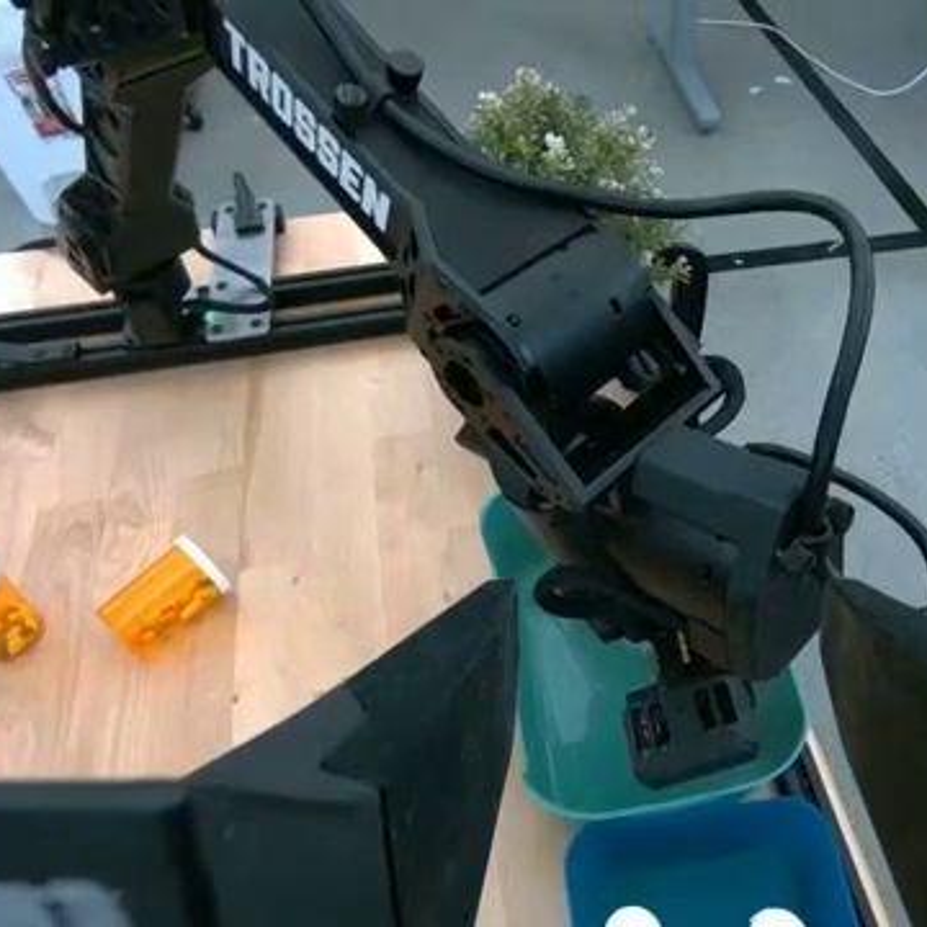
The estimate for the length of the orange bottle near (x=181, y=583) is seven centimetres.
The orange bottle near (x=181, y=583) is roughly four centimetres across.
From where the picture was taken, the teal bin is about fifty centimetres away.
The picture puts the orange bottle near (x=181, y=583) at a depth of fifty-one centimetres.
